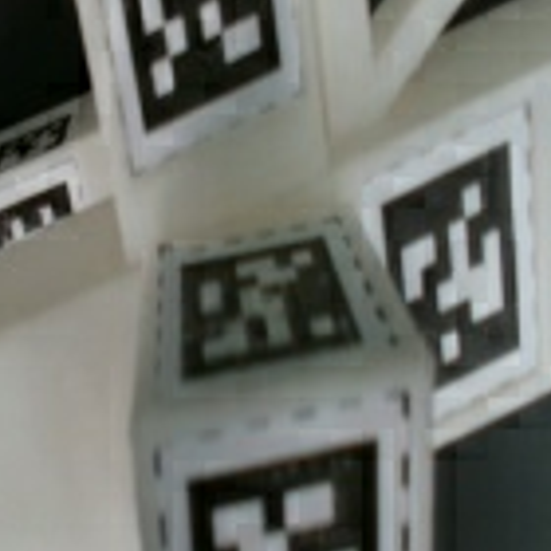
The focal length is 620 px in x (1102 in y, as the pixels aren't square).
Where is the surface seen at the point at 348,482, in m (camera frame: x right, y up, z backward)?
(0.007, -0.012, -0.062)

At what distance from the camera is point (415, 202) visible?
3.72 inches

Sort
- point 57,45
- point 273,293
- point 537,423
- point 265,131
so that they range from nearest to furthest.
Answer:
1. point 273,293
2. point 265,131
3. point 57,45
4. point 537,423

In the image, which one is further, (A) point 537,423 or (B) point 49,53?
(A) point 537,423

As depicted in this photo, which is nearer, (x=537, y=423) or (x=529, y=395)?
(x=529, y=395)

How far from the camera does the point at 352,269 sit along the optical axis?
7.1 centimetres

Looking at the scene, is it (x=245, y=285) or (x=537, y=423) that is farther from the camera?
(x=537, y=423)

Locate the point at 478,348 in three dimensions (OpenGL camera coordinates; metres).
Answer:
(0.032, -0.007, -0.100)

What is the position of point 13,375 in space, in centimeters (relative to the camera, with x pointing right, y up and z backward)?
(-3.9, -0.8, -9.1)

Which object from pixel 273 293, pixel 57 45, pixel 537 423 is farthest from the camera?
pixel 537 423

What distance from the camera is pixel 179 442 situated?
0.189 feet

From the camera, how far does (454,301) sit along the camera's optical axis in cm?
9.8

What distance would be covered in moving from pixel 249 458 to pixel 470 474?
0.604 ft

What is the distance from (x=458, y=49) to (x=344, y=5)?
0.087 feet

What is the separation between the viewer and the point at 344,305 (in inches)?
2.59

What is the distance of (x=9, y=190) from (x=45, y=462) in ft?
0.182

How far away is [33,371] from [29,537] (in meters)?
0.016

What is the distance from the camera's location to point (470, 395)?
10.1 centimetres

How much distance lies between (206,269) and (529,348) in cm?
5.6

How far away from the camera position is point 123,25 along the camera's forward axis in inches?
3.35

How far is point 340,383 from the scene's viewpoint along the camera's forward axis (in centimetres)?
5.9

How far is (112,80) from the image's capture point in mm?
86

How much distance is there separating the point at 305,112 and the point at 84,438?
44 mm
